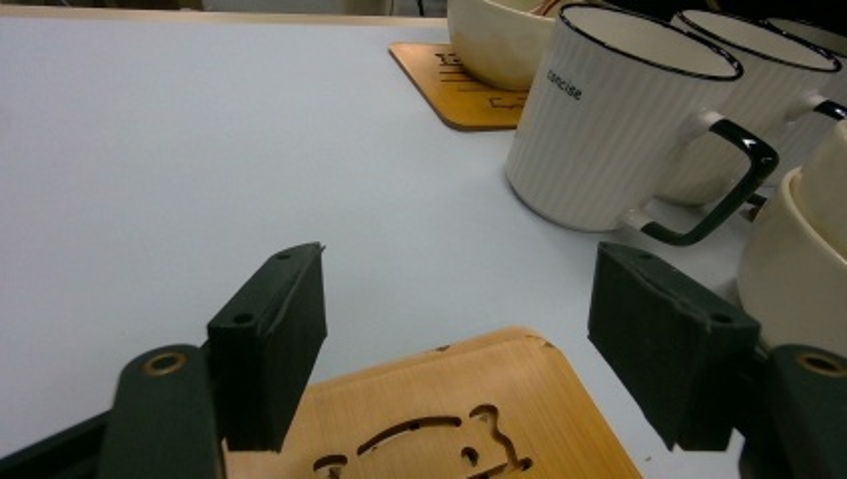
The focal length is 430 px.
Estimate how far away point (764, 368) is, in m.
0.067
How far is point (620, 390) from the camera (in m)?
0.178
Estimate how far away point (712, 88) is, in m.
0.182
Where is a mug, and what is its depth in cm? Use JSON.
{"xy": [634, 82], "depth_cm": 18.3}
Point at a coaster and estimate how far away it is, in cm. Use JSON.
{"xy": [474, 106], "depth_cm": 32.2}
